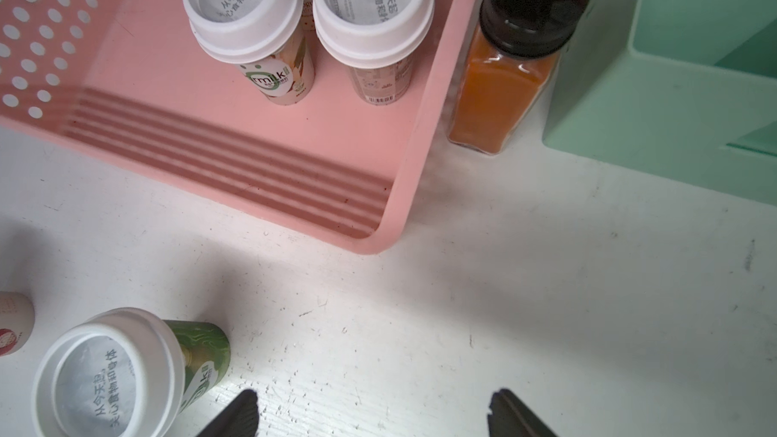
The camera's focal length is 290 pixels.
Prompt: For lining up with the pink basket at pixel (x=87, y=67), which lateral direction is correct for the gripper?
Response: Left.

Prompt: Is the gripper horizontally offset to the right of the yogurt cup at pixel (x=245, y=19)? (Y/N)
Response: Y.

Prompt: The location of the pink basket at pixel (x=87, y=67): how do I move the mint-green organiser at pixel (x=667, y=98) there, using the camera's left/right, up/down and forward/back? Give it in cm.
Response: Left 40.6 cm, up 7.5 cm, forward 10.9 cm.

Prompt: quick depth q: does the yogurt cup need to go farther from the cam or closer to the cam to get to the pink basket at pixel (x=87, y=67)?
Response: Farther.

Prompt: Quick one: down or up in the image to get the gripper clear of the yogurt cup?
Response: Down.

